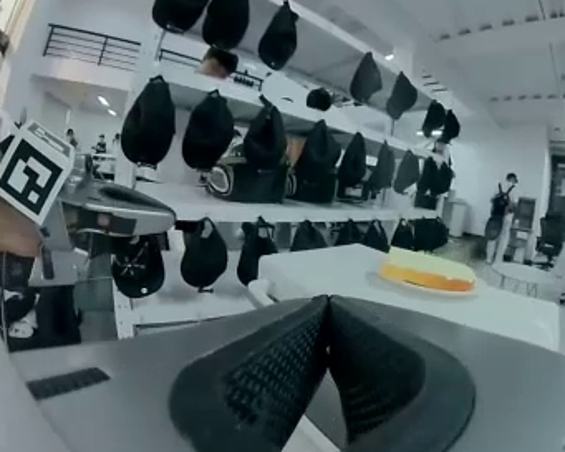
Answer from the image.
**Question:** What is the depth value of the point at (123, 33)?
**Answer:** That's 4.70 m.

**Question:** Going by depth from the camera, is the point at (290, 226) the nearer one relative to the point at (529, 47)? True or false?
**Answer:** true

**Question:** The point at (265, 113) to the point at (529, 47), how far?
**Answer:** About 2.80 m apart.

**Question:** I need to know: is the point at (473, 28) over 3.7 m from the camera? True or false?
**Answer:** false

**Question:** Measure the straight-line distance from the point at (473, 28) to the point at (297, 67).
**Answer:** It comes to 2.15 m.

